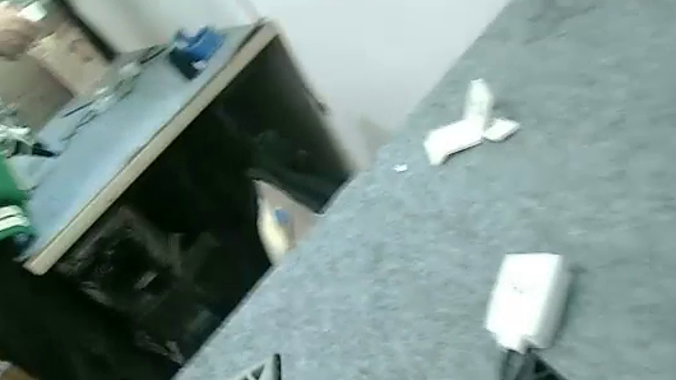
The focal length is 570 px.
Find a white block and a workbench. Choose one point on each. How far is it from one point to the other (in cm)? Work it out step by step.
White block: pixel (529, 301), depth ~ 28.7 cm
Workbench: pixel (126, 157), depth ~ 115.4 cm
Difference across the image ~ 57.8 cm
Depth difference = 115.4 - 28.7 = 86.7 cm
Total distance = sqrt(difference across the image**2 + depth difference**2) = sqrt(57.8**2 + 86.7**2) = 104.2 cm
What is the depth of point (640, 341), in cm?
25.5
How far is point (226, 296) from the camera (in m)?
1.626
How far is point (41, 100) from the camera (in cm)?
186.3
